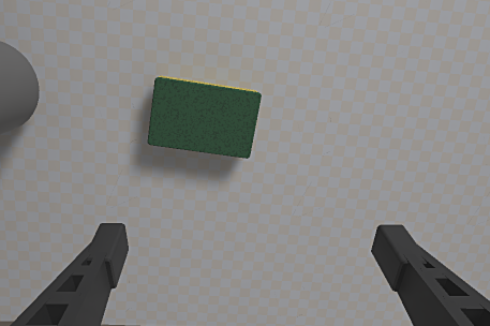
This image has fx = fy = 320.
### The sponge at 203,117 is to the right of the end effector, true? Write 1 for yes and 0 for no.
0

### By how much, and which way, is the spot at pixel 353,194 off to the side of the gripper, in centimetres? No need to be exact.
Right by 13 cm

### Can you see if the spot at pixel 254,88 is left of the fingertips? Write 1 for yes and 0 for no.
0

